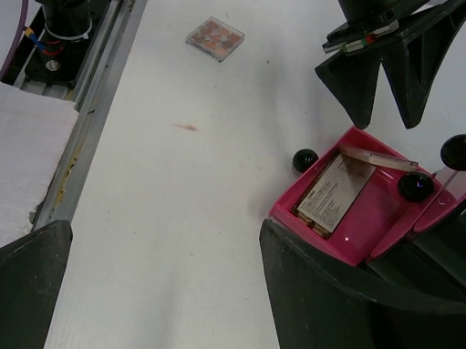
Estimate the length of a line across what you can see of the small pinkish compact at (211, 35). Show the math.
Actual span: about 7.0 cm
Opposite edges: (197, 28), (234, 49)
Span in pixels = sqrt((234 - 197)^2 + (49 - 28)^2) = 43 px
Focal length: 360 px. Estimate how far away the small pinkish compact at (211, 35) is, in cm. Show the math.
Depth = focal length * actual span / span in pixels = 360 * 7.0 / 43 = 58.6 cm
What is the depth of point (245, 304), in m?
0.363
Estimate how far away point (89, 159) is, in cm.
42.9
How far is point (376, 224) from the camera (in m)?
0.412
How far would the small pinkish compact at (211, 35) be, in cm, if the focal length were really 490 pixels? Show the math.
Depth = focal length * actual span / span in pixels = 490 * 7.0 / 43 = 79.8 cm
